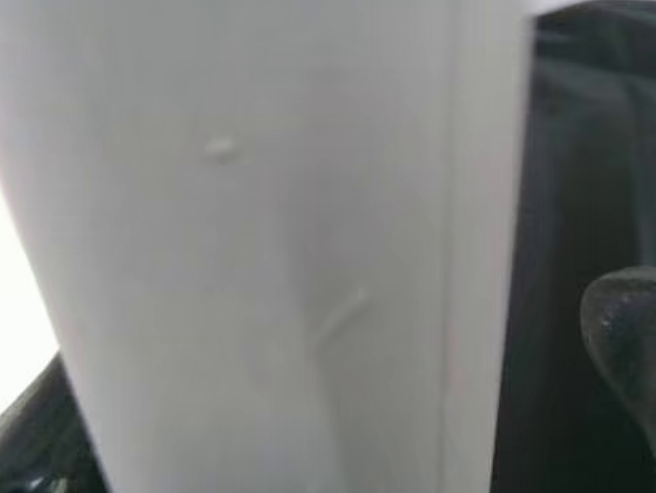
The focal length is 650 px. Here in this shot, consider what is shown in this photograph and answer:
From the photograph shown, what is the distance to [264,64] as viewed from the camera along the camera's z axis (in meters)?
0.060

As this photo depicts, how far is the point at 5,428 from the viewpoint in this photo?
65mm

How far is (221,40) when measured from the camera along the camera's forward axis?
59mm

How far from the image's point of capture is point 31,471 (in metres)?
0.062

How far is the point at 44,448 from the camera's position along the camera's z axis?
0.207 ft

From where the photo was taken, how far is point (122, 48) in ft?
0.200

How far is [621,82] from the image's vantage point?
39.3 centimetres

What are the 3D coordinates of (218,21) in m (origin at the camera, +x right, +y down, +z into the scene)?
(-0.010, -0.020, 0.059)

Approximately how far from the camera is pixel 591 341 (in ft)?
0.305

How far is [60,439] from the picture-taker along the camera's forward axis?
0.064 meters
